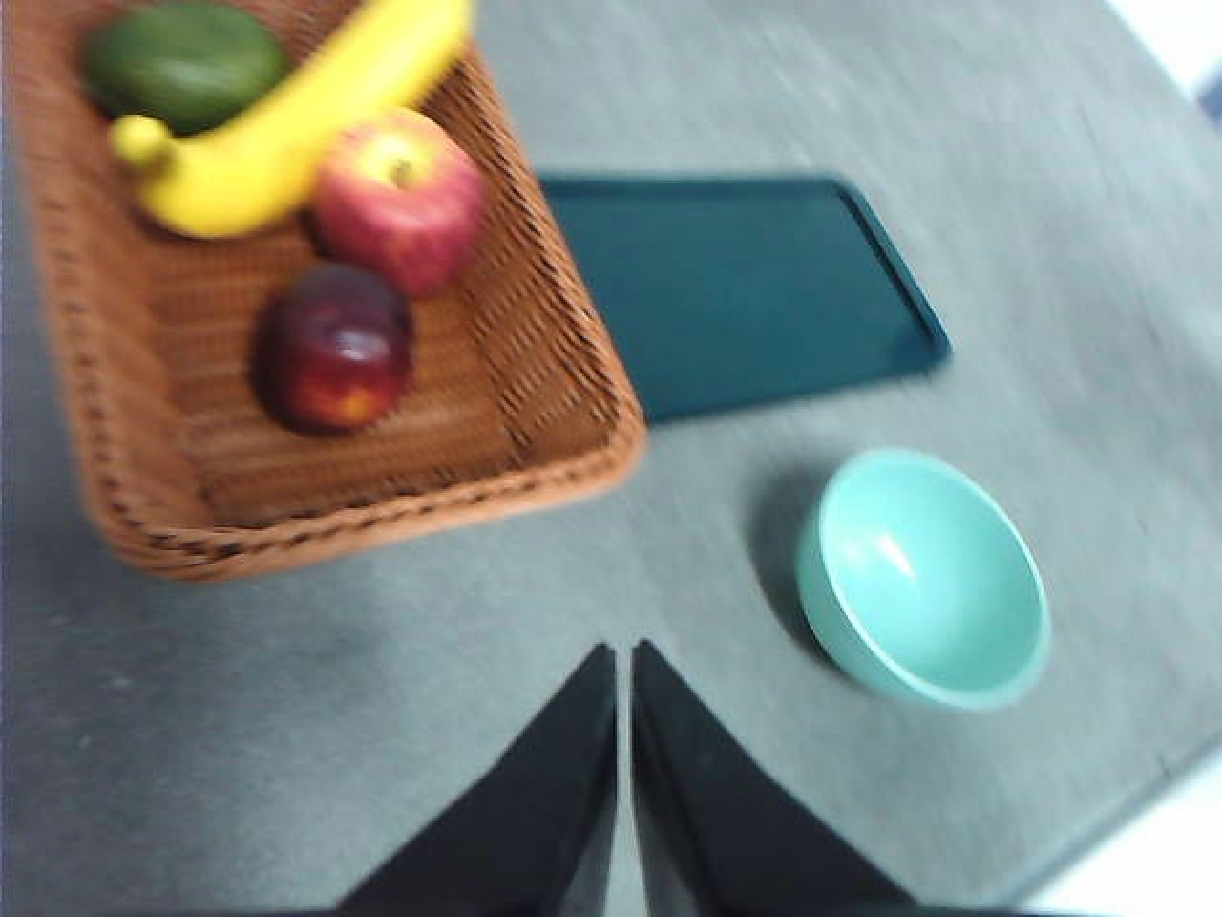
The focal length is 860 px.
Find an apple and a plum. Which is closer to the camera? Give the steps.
Apple: at (398, 197), depth ≈ 34.9 cm
Plum: at (335, 344), depth ≈ 31.2 cm
Depths: 31.2 < 34.9
Closer: plum
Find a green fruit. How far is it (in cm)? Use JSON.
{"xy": [184, 58], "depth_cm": 36.1}
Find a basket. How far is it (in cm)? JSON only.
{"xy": [556, 383], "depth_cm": 37.7}
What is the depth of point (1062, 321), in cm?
62.9
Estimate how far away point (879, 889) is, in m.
0.07
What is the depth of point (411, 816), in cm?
31.2
